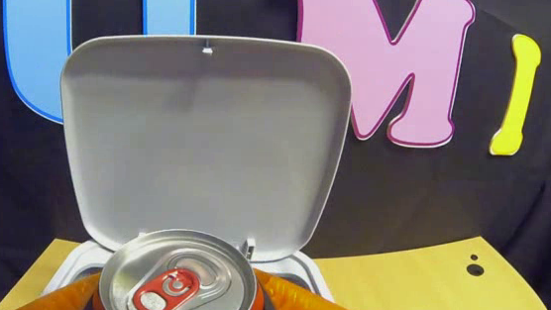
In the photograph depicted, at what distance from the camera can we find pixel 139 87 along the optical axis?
0.181 m

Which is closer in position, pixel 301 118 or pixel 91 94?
pixel 91 94

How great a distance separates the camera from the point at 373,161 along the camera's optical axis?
0.540 meters

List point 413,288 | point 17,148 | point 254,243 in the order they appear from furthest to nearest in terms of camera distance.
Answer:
point 413,288 > point 17,148 > point 254,243

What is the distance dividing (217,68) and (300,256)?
19.4 cm

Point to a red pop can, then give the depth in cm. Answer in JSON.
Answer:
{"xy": [178, 303], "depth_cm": 9.2}

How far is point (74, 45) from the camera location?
342mm

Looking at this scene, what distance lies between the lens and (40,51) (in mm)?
326

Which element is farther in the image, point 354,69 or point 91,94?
point 354,69

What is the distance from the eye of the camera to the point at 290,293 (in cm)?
12.6

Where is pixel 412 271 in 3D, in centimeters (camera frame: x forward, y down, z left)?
(64.6, 30.1, -33.9)

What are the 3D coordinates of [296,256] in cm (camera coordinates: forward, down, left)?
(27.4, 10.2, -2.4)

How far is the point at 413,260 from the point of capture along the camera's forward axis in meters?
0.683

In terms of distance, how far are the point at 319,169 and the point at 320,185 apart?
0.016m

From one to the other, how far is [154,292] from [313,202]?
0.172 meters

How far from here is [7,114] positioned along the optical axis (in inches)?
14.10

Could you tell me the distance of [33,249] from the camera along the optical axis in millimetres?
489

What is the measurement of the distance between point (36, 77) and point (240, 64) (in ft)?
1.161
